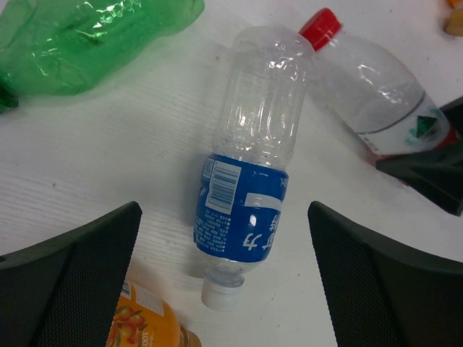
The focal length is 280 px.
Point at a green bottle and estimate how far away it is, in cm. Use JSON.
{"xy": [61, 46], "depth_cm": 15.8}
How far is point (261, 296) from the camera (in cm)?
27.5
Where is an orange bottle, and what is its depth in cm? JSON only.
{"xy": [145, 322], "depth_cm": 17.9}
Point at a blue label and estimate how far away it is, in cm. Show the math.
Position in the image: (241, 194)
Opposite edges: (225, 257), (248, 163)
Size in pixels = sqrt((248 - 225)^2 + (257 - 163)^2) = 97 px
Real size ≈ 6.7 cm
Distance = focal length * real size / size in pixels = 280 * 6.7 / 97 = 19.3 cm
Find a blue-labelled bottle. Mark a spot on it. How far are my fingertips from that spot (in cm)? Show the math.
Where the fingertips would meet: pixel (220, 222), depth ≈ 14.8 cm
Blue-labelled bottle: pixel (244, 177), depth ≈ 19.0 cm
Forward = object depth - fingertip depth = 19.0 - 14.8 = 4.2 cm
Right of the fingertips ≈ 1.4 cm
Down from the fingertips ≈ -2.3 cm
Distance = sqrt(forward^2 + right^2 + down^2) = sqrt(4.2^2 + 1.4^2 + (-2.3)^2) = 5.0 cm
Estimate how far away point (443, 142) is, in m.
0.23
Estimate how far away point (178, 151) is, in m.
0.23
